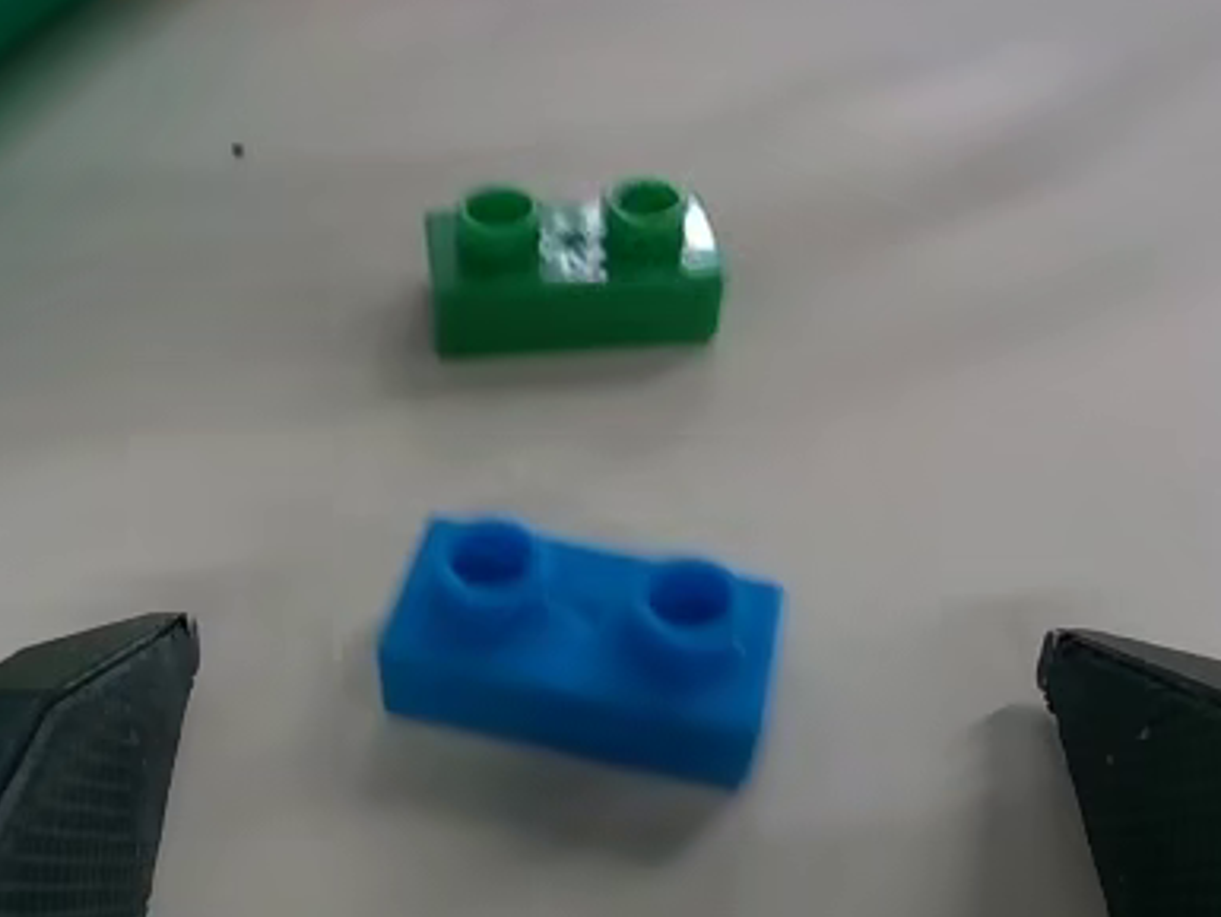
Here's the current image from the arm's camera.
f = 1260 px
- What is the length of the green block at (575, 268) at its widest or tallest, whichever is longer?
- 3.2 centimetres
- will need to grip the green block at (575, 268), how wide is it
- 1.7 centimetres
- Which would the camera see as farther away: the green block at (575, 268) or the blue block at (581, 648)?
- the green block
- From the blue block at (581, 648), how far is the green block at (575, 268)?
- 5.4 centimetres
